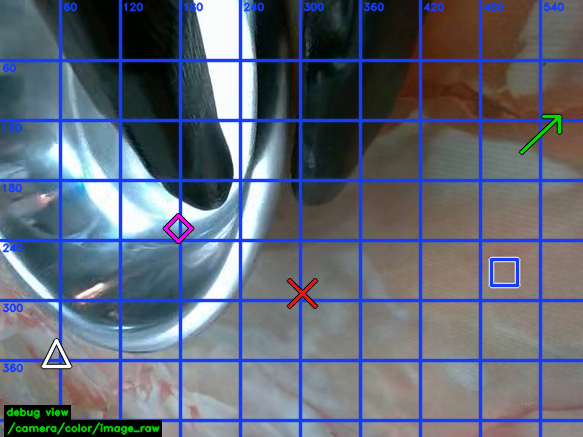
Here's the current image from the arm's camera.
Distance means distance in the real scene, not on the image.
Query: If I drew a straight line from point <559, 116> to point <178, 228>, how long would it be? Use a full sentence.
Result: The 3D distance between point <559, 116> and point <178, 228> comes to 13.4 cm.
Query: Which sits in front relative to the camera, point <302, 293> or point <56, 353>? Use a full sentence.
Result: Out of point <302, 293> and point <56, 353>, closest to the camera is point <302, 293>.
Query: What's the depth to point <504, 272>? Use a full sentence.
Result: Along the camera's viewing axis, point <504, 272> is 10.8 cm out.
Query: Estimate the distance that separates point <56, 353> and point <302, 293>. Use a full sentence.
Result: The distance separating point <56, 353> and point <302, 293> is roughly 24.6 cm.
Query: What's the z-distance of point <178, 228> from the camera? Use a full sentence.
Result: From the viewpoint of this photo, point <178, 228> is 15.8 cm away.
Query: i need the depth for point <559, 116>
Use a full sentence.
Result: The distance from the camera to point <559, 116> is 9.0 cm.
